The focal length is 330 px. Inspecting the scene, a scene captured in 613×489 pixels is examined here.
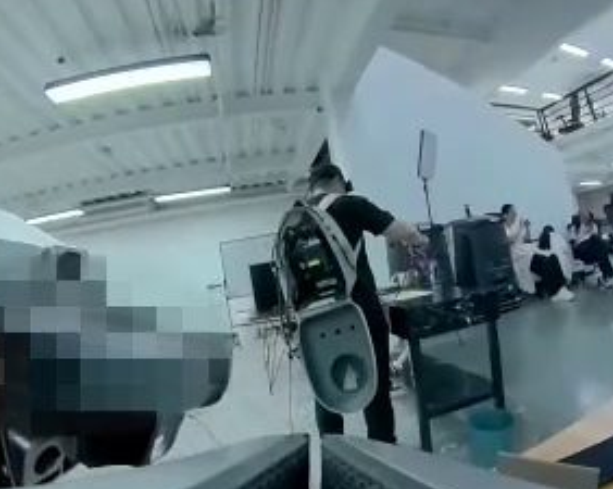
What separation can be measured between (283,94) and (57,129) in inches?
91.52

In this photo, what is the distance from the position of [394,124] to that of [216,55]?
1.742 meters

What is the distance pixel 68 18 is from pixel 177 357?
8.589 feet

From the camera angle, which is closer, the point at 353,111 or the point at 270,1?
the point at 270,1

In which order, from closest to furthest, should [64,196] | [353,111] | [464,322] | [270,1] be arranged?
[464,322]
[270,1]
[353,111]
[64,196]

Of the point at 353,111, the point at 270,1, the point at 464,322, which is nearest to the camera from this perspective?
the point at 464,322

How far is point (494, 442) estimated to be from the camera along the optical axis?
46.50 inches

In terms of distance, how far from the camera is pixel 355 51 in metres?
2.391

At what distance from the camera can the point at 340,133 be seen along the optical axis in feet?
9.759

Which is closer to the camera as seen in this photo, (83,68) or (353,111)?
(83,68)

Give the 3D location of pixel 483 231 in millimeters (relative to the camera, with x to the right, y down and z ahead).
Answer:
(1838, -166, 3174)

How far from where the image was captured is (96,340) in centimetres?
10.6

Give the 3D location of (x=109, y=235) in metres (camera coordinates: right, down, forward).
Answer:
(-2.771, -0.170, 4.287)

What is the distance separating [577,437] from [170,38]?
2908mm

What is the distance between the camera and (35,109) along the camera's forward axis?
243.8 cm

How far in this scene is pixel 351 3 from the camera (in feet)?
6.904

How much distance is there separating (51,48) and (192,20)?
3.373ft

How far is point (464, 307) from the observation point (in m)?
1.405

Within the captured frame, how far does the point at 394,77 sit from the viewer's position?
125.74 inches

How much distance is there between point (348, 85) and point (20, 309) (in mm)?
3216

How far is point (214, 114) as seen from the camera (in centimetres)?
313.2

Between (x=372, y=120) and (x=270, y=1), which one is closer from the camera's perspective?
(x=270, y=1)

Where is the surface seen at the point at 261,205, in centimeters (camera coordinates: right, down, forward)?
(-62.0, -55.0, 457.6)
